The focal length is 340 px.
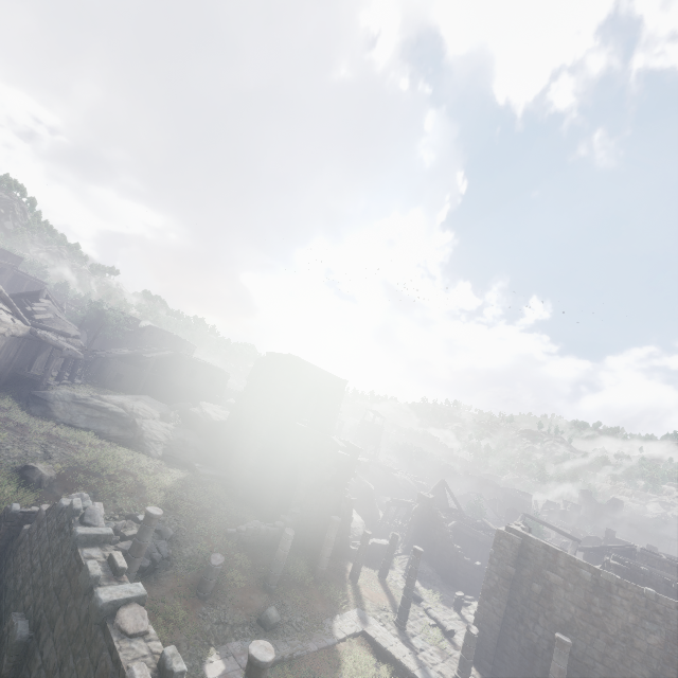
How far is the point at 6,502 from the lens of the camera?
41.9ft

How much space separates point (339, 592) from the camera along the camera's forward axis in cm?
1784

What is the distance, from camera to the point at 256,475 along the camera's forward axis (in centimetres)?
2378

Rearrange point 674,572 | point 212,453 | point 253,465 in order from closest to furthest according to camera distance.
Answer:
point 253,465 < point 212,453 < point 674,572

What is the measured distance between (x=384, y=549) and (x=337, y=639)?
44.6ft

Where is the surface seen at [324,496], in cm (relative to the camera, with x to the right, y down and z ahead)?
(-92, 1015, 2188)

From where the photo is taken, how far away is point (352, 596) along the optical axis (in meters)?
18.5

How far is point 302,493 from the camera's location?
69.3 ft

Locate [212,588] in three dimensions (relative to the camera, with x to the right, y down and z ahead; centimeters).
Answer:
(-515, 1015, 1379)

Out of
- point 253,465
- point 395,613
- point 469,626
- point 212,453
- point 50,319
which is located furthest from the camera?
point 50,319

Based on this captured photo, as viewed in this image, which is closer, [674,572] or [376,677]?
[376,677]

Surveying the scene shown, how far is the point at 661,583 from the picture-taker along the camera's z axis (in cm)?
2116

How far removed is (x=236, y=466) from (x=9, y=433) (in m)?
12.8

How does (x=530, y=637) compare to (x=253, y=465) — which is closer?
(x=530, y=637)

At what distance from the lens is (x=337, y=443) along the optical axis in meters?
20.8

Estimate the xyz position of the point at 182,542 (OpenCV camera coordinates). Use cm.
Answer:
(-731, 955, 1587)

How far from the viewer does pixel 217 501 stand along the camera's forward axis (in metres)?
20.8

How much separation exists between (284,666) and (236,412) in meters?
17.7

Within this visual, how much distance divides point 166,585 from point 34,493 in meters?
6.81

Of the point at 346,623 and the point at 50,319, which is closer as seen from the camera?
the point at 346,623

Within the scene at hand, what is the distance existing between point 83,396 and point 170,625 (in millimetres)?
17897

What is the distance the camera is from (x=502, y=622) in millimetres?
17609

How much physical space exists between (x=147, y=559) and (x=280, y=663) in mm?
6390
